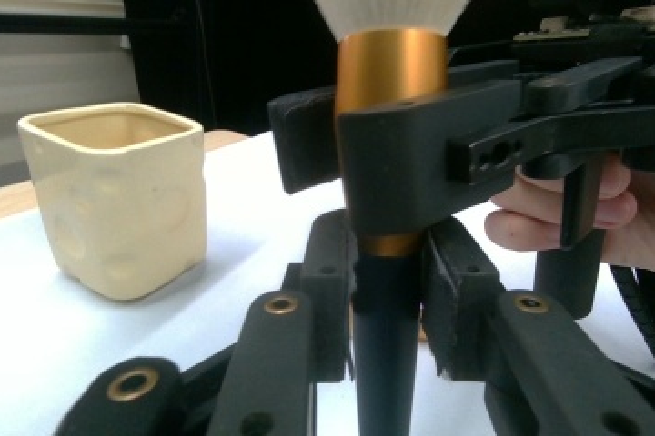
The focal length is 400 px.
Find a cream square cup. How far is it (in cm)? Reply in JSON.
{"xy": [113, 155], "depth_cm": 20.8}
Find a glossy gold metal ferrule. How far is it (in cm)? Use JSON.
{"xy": [392, 59], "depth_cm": 7.1}
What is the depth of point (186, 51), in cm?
125.6
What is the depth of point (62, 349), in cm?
22.4
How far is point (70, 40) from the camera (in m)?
1.33
